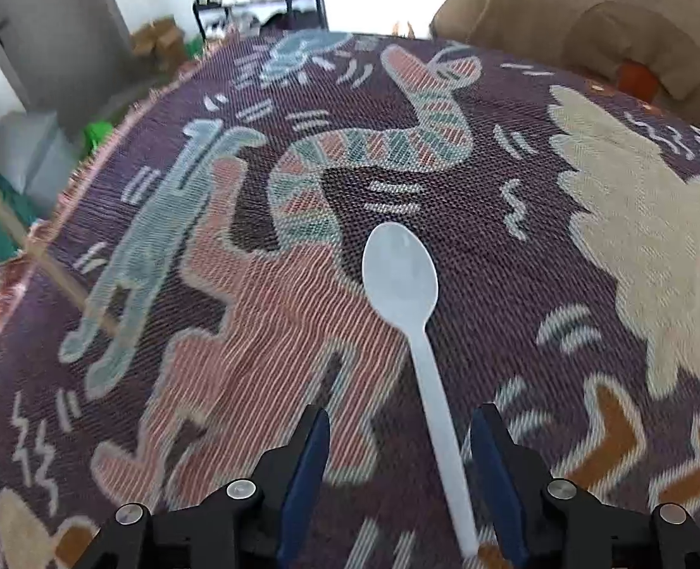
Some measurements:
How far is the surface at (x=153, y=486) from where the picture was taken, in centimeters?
Depth: 16cm.
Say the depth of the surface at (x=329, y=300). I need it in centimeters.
Somewhere near 20cm.
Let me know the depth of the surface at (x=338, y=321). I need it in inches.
Looks like 7in.
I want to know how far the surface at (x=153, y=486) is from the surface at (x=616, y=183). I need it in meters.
I'd say 0.33m.
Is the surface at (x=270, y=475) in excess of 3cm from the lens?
Yes
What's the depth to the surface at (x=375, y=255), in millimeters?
The surface at (x=375, y=255) sits about 188mm away.
